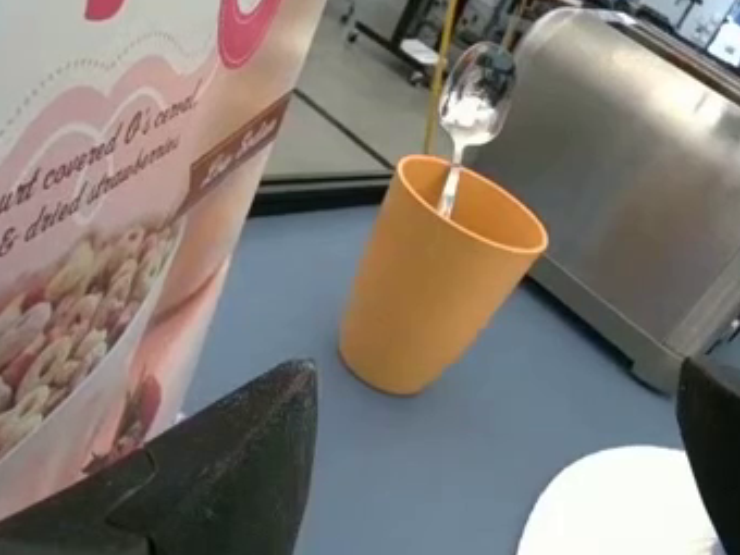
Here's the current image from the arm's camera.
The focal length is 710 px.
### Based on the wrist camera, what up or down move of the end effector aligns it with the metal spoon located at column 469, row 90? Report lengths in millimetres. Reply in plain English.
Should be 21 millimeters up.

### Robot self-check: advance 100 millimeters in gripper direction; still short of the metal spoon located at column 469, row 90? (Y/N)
Y

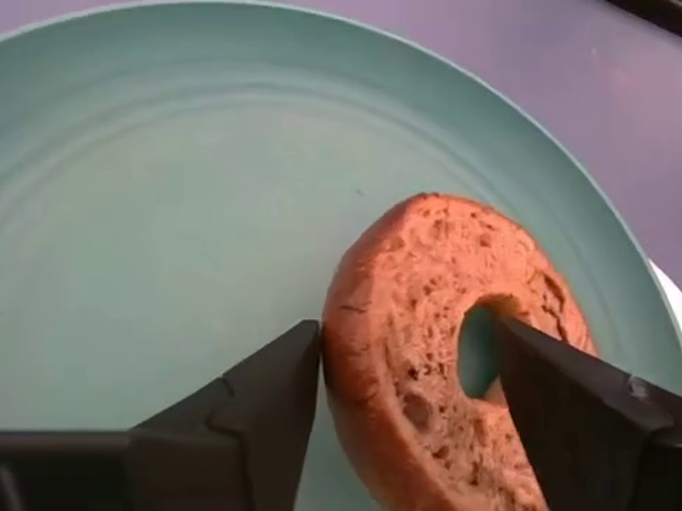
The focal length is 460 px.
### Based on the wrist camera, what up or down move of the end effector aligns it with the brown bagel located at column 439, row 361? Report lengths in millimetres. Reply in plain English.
Should be 2 millimeters down.

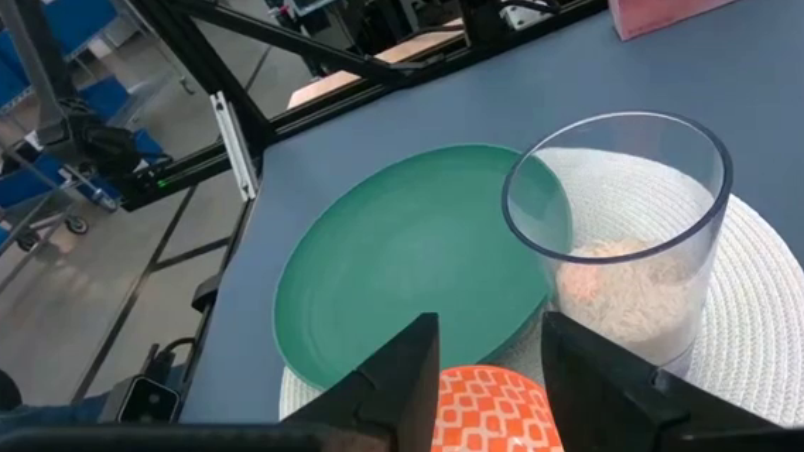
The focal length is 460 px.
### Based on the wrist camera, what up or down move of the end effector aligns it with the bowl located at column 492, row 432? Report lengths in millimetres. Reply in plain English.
Should be 112 millimeters down.

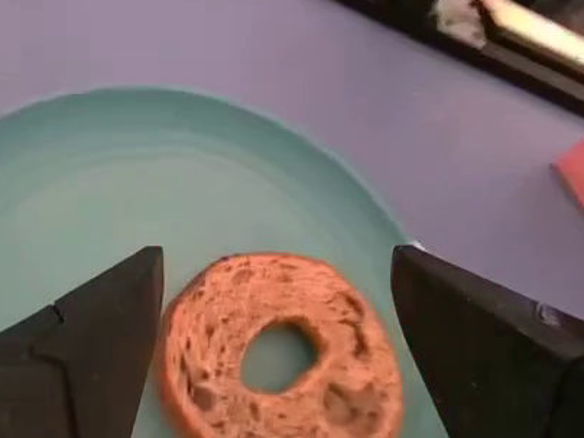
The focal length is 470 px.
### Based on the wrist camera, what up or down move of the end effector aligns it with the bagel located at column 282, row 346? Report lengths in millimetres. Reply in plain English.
Should be 88 millimeters down.

